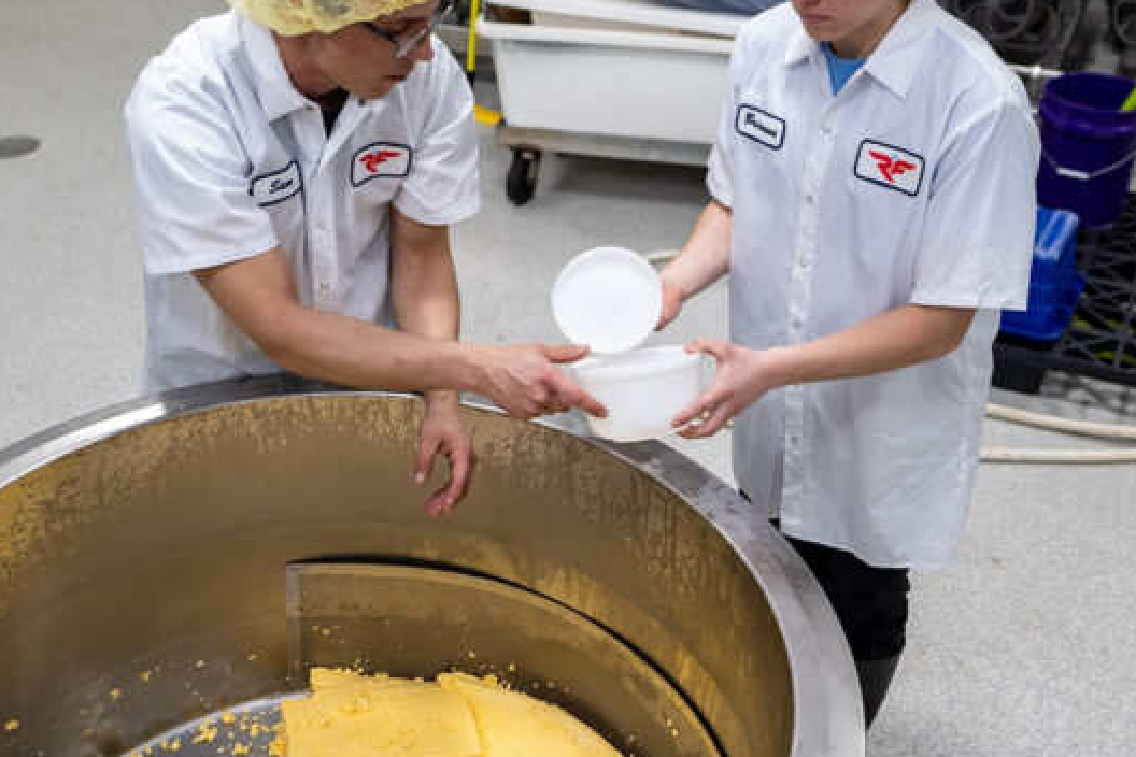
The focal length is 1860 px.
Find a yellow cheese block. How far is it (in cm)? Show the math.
Location: (373, 743)
Edges: (287, 751), (476, 732)
Apparent size = sqrt((476 - 287)^2 + (751 - 732)^2) = 190 px
Physical size ≈ 23.3 cm
Distance = focal length * physical size / apparent size = 1860 * 23.3 / 190 = 228.1 cm
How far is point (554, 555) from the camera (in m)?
2.276
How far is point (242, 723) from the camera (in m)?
2.400
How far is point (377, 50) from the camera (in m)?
2.109
